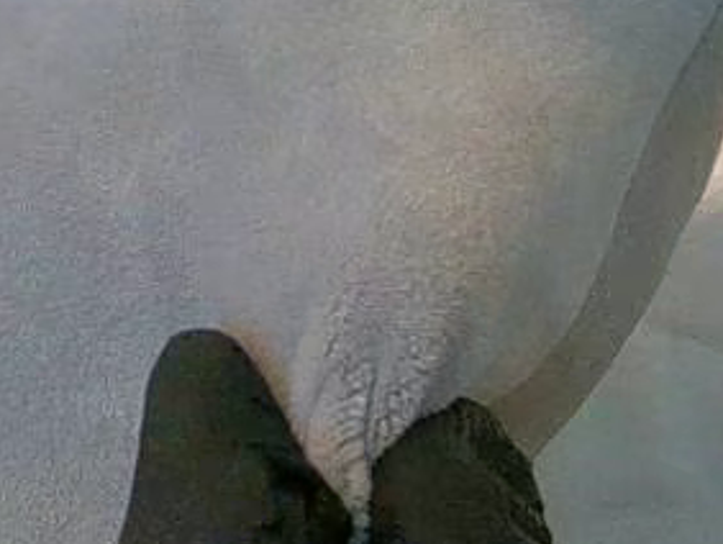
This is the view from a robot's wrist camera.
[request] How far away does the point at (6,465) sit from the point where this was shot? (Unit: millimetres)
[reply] About 107 millimetres
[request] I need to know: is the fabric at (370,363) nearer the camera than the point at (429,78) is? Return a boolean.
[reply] True
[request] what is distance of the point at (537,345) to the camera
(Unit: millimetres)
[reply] About 101 millimetres
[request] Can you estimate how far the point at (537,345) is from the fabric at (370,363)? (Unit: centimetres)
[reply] About 2.3 centimetres
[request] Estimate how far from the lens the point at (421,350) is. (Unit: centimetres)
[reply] About 8.5 centimetres
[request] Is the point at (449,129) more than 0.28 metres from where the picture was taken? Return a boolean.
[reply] False
